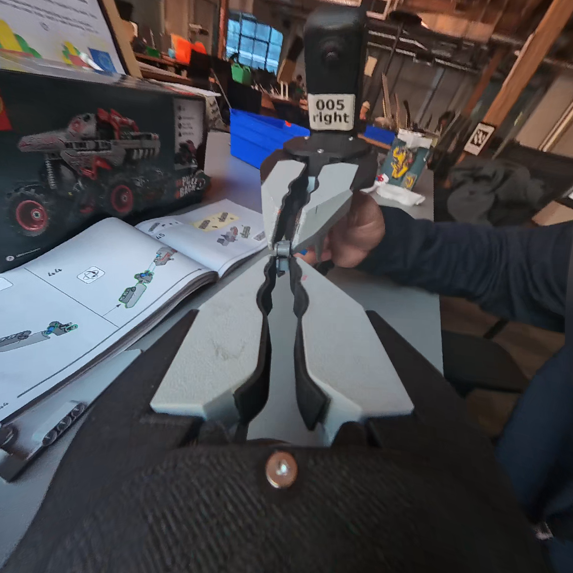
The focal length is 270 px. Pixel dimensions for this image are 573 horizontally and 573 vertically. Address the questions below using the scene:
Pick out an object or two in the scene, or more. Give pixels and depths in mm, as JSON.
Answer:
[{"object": "open instruction booklet", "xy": [104, 293], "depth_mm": 212}, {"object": "blue bin", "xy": [259, 135], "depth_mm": 616}, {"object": "grey lego panel", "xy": [36, 437], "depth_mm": 135}]

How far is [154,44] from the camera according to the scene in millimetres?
4357

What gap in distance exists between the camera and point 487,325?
162.6 centimetres

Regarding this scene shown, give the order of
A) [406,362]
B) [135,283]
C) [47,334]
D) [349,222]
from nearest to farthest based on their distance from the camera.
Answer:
[406,362]
[47,334]
[135,283]
[349,222]

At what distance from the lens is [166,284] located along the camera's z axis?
8.84 inches

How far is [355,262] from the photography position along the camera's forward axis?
11.24 inches

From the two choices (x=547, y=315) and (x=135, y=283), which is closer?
(x=135, y=283)

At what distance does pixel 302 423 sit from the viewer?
183 mm

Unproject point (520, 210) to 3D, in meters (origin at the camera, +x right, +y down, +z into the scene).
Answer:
(0.913, -0.298, 1.043)

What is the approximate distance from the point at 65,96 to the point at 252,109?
316.5 centimetres

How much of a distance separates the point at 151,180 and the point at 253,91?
10.061ft

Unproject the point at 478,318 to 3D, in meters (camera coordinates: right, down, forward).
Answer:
(1.203, 0.200, 1.684)

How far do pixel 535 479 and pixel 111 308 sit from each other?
37.9 centimetres

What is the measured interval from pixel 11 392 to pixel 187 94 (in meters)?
0.336

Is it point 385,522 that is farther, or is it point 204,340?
point 204,340

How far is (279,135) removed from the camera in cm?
57.9

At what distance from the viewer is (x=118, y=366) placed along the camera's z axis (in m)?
0.180

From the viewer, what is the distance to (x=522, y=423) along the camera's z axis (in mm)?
261
